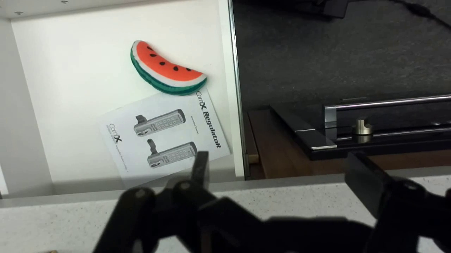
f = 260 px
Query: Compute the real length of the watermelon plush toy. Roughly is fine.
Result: around 5 inches
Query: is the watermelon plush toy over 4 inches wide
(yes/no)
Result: no
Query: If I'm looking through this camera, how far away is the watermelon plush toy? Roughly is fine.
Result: around 17 inches
